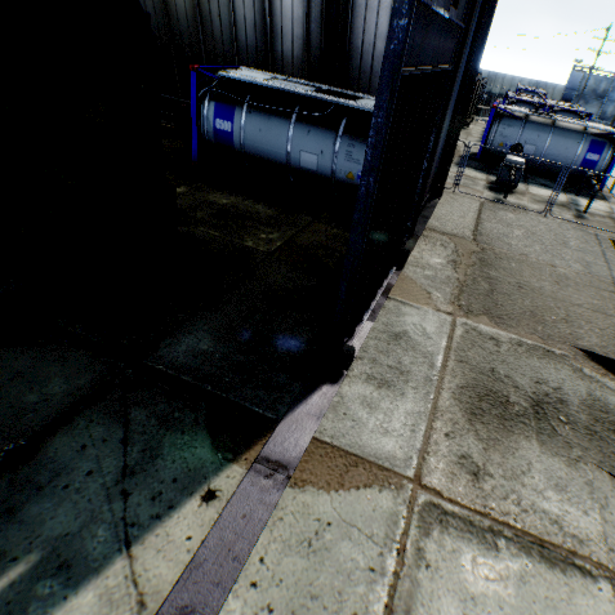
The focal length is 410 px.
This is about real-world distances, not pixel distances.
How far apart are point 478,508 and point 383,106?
4891 millimetres

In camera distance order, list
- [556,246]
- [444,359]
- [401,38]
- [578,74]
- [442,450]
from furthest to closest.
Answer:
[578,74], [556,246], [444,359], [442,450], [401,38]

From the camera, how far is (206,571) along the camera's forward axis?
4.26 m

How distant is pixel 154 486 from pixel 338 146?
969 centimetres

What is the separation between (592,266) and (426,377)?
8.15m

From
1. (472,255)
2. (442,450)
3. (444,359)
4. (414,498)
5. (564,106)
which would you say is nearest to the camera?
(414,498)

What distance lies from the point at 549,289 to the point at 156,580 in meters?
9.90

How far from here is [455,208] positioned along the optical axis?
13959mm

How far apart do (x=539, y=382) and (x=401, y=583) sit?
14.4 feet

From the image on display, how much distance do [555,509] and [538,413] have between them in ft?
5.48

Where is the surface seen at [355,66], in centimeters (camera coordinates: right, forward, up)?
(165, 1335, 817)

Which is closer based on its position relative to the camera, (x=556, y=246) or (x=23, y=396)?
(x=23, y=396)

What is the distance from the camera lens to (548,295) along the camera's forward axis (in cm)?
961

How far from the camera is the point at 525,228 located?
519 inches

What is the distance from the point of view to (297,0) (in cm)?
1280

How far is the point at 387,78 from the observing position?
4182 mm

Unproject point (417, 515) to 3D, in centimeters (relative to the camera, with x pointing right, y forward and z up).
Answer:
(132, 493, -243)

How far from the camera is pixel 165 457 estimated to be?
17.2 feet

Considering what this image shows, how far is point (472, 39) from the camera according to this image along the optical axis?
10.9m

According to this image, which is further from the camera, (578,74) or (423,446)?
(578,74)

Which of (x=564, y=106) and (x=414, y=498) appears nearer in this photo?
(x=414, y=498)

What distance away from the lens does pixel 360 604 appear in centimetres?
417

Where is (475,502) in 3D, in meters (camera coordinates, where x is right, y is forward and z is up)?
(2.10, 5.13, -2.40)
